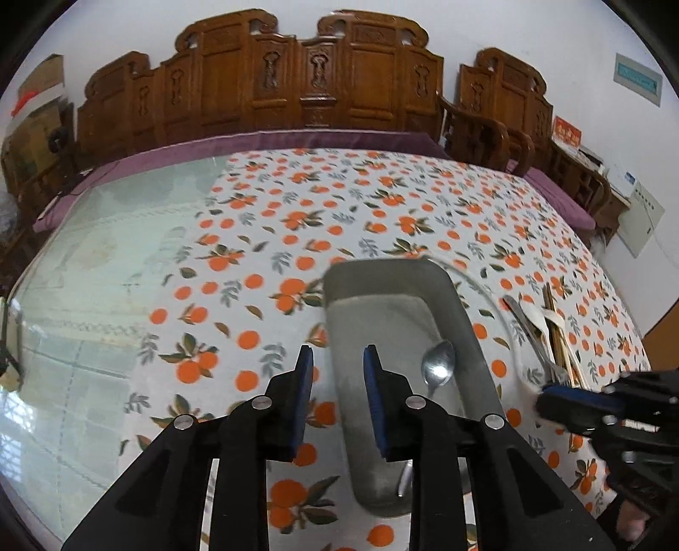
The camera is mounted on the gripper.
Determine whether point (273, 502) is positioned at a distance of less than 7 centimeters from the camera.
Answer: no
From the camera's point of view, how much farther is point (386, 77) than point (453, 179), in centimetres? Round it. Answer in a sentence.
Answer: Seen from the camera, point (386, 77) lies further off than point (453, 179) by about 39 centimeters.
How far is point (254, 432) from me, looking through this camera, in centimetres? Round it. Answer in a sentence.
Answer: From where the picture was taken, point (254, 432) is about 6 centimeters away.
what depth is point (278, 200) at
I need it in centimetres. Round it. Answer in a sentence.
Answer: Looking through the camera, point (278, 200) is about 40 centimeters away.
Tell me the distance from the camera to point (325, 224). I need it in centimetres. Round it. Answer in a sentence.
Answer: Along the camera's viewing axis, point (325, 224) is 36 centimeters out.
